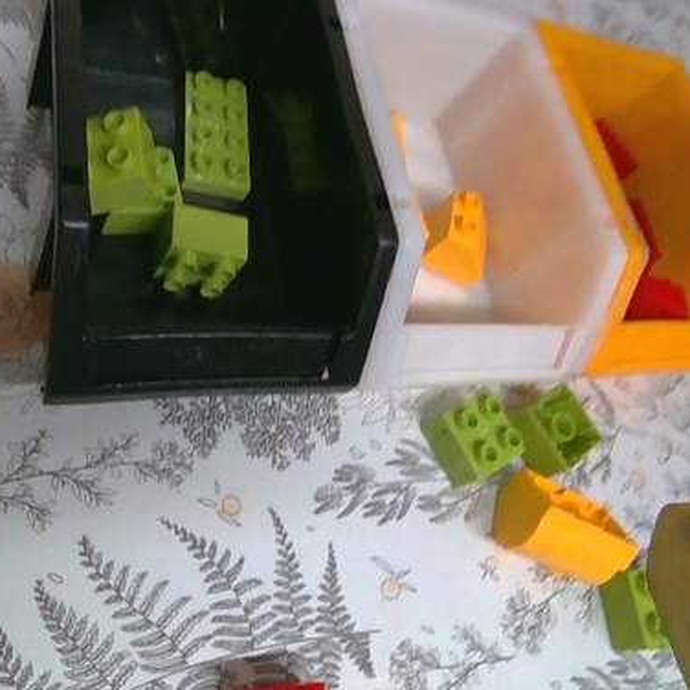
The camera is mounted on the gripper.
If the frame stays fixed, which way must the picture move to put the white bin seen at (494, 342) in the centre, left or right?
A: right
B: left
B
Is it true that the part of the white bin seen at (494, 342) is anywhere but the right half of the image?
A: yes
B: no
B
